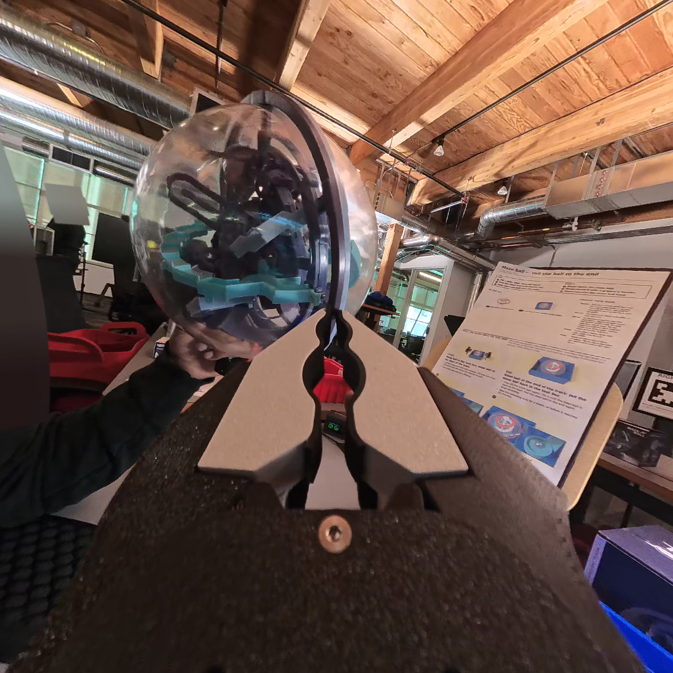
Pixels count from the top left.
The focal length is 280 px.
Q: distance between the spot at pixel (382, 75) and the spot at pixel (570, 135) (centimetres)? 190.4cm
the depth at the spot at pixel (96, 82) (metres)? 2.664m
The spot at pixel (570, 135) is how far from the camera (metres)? 2.685m
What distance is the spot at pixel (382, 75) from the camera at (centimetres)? 283.0cm
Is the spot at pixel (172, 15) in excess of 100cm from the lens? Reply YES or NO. YES
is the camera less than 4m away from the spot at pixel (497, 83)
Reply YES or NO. YES
